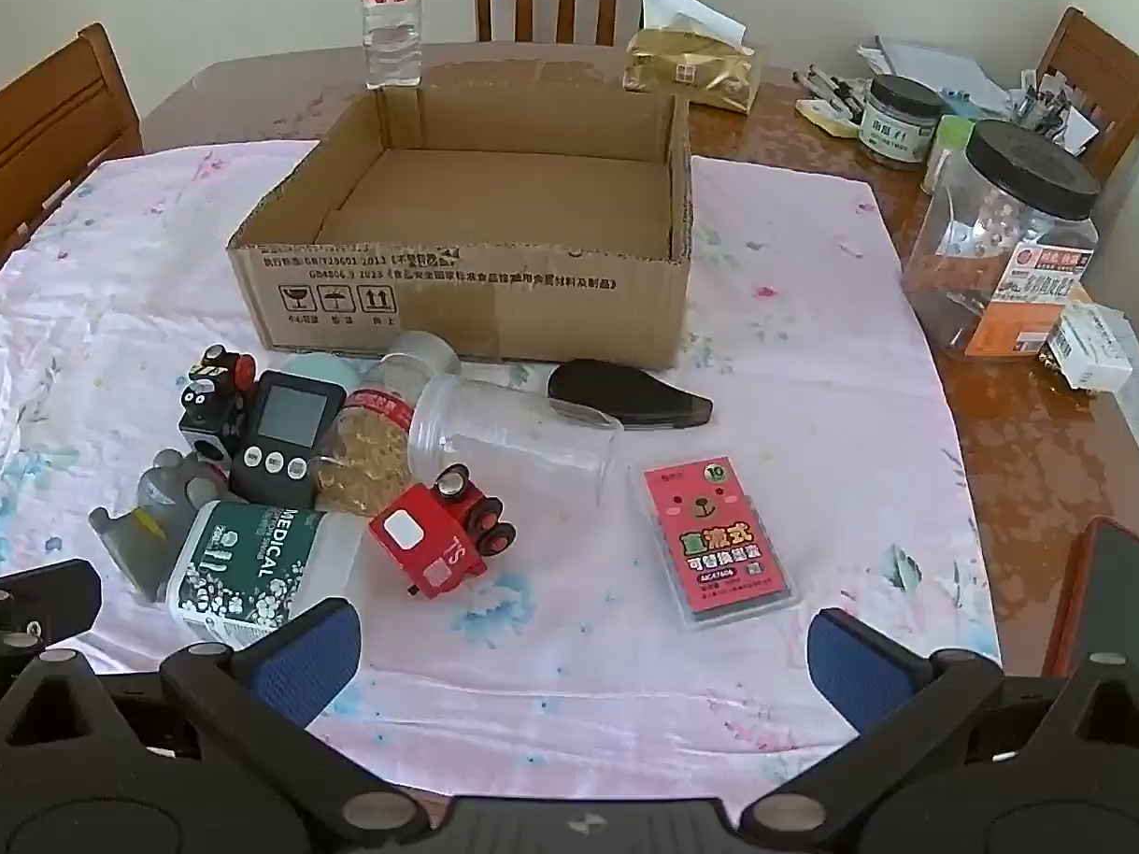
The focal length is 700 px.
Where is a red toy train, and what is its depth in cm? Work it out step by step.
Location: (440, 531)
Endpoints: (397, 563), (496, 498)
Size in pixels = √((496 − 397)² + (563 − 498)²) = 118 px
True size ≈ 4.7 cm
Depth = focal length × true size / size in pixels = 700 × 4.7 / 118 = 27.9 cm
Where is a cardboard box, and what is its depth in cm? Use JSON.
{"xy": [523, 219], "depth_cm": 45.9}
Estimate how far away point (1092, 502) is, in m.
0.342
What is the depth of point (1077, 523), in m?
0.332
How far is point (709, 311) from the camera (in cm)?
42.4
